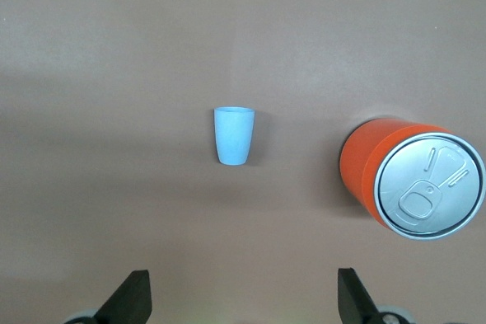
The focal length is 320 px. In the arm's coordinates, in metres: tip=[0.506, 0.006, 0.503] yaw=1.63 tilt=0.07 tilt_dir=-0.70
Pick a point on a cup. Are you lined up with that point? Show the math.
Cup: at (233, 119)
Where the gripper would land: (269, 146)
Offset right in the picture ≈ -0.064 m
Offset up in the picture ≈ 0.059 m
Picture right, in the arm's axes = (cos(yaw), sin(yaw)) = (cos(1.63), sin(1.63)) = (-0.059, 0.998)
Picture up, in the arm's axes = (-sin(yaw), cos(yaw)) = (-0.998, -0.059)
Move = offset right × picture right + offset up × picture up = -0.064 × (-0.059, 0.998) + 0.059 × (-0.998, -0.059) = (-0.055, -0.067) m
Target = tip + move = (0.506, 0.006) + (-0.055, -0.067) = (0.451, -0.061) m
Length of the move = √((-0.055)² + (-0.067)²) = 0.087 m
Lined up (within 0.02 m)? 0.087 ≥ 0.02, so no
